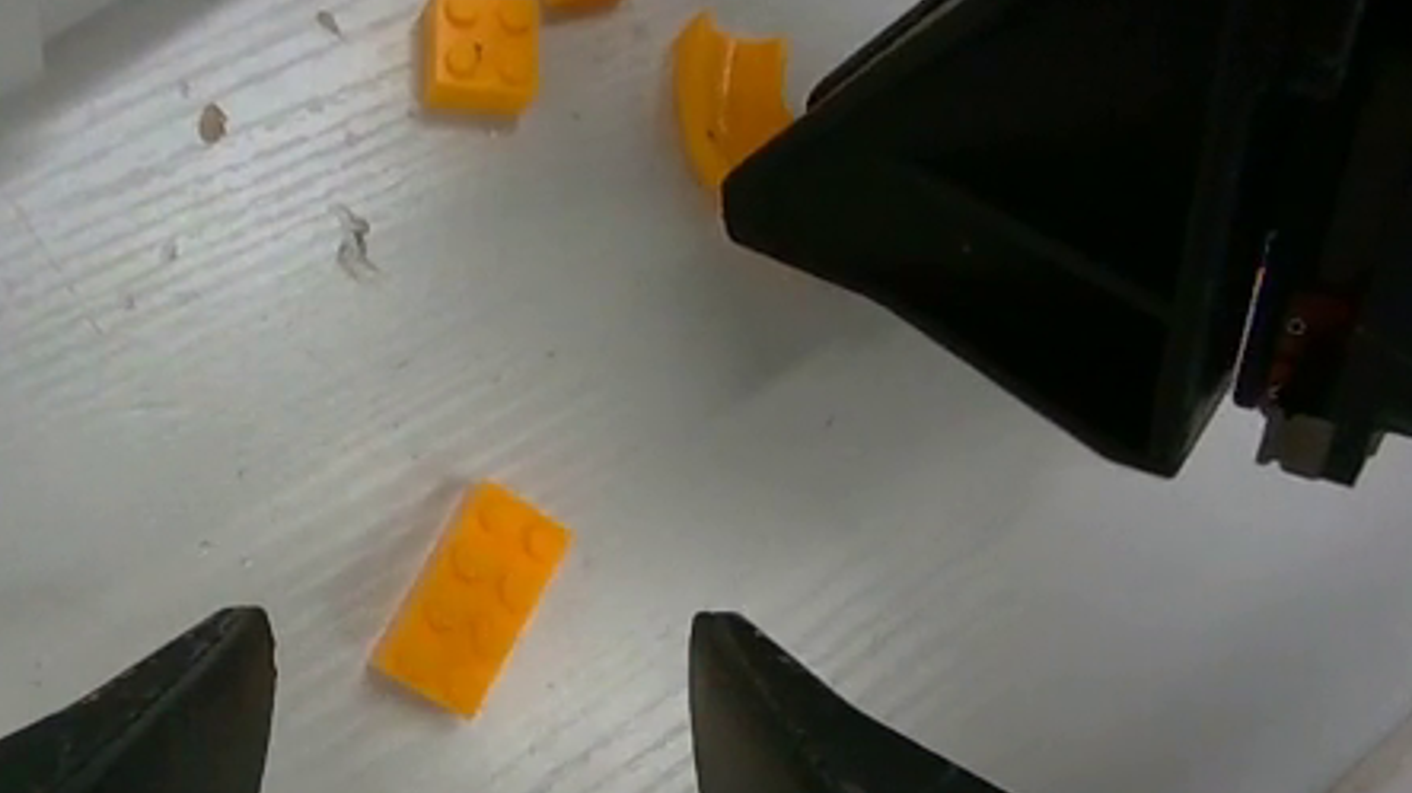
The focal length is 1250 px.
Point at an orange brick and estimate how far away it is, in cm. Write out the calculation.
Position in the image: (457, 628)
Endpoints: (421, 692), (528, 504)
Span in the image = √((528 − 421)² + (692 − 504)²) = 216 px
Real span ≈ 3.2 cm
Depth = focal length × real span / span in the image = 1250 × 3.2 / 216 = 18.5 cm
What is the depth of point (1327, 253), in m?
0.13
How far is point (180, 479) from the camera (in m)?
0.18
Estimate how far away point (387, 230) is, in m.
0.19
